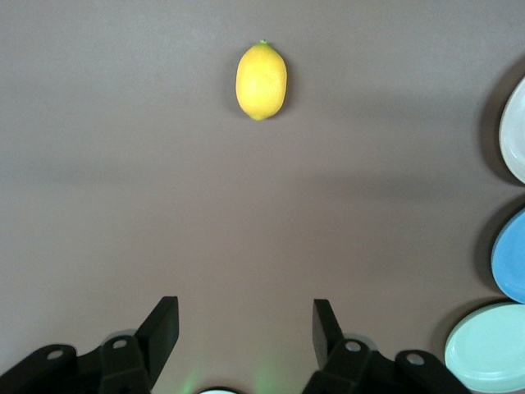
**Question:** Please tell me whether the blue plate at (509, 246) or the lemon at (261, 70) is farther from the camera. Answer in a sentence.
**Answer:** The blue plate lies farther out.

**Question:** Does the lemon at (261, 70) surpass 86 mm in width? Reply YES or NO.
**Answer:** NO

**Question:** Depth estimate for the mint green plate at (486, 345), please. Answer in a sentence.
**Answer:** It's about 559 mm away.

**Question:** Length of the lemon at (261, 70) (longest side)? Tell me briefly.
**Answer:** 94 mm or so.

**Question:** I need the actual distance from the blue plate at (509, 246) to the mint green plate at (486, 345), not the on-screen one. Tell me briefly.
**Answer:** Close to 203 mm.

